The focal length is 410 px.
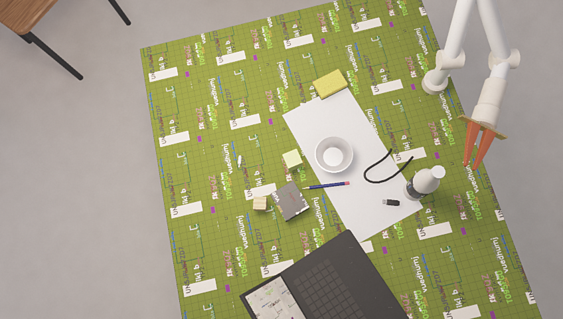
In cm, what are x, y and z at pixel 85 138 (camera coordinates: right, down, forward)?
(-96.4, -10.3, 204.4)

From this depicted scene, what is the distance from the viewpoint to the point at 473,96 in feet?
6.46

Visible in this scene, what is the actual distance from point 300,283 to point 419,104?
2.044 ft

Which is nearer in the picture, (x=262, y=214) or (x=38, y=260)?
(x=262, y=214)

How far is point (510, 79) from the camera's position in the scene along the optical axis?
197.8 centimetres

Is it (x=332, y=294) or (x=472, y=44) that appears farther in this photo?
(x=472, y=44)

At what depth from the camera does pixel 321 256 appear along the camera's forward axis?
1.12 m

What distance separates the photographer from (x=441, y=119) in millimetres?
1215

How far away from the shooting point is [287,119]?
1.25 m

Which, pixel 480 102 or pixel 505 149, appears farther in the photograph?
pixel 505 149

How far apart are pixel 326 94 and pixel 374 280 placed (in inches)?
21.38

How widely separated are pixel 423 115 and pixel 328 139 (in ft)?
0.96

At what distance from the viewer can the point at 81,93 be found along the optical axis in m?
2.11

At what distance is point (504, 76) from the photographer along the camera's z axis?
1.06 meters

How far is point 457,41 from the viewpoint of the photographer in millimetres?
1027

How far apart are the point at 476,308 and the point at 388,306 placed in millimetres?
227

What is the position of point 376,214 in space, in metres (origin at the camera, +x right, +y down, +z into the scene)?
(0.264, 0.154, 1.155)
